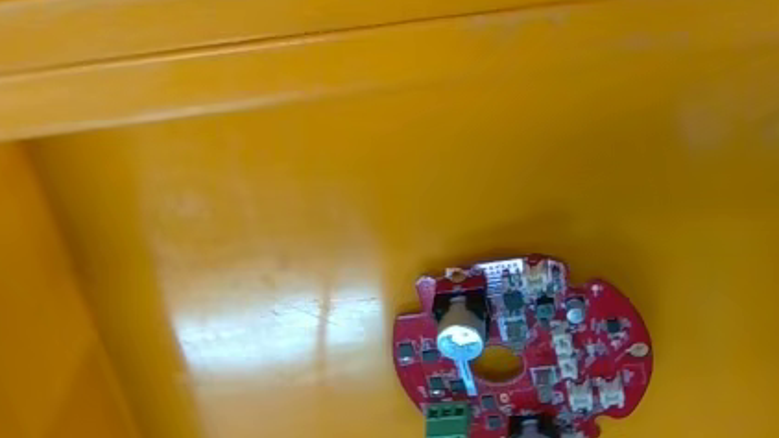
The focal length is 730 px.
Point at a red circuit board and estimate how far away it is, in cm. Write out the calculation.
Location: (606, 353)
Opposite edges: (393, 356), (650, 346)
Size in the image = sqrt((650 - 393)^2 + (356 - 346)^2) = 257 px
Actual size ≈ 9.0 cm
Distance from the camera = focal length * actual size / size in the image = 730 * 9.0 / 257 = 25.6 cm
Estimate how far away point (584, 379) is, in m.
0.258
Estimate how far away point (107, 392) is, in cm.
26.4
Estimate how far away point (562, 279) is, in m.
0.240
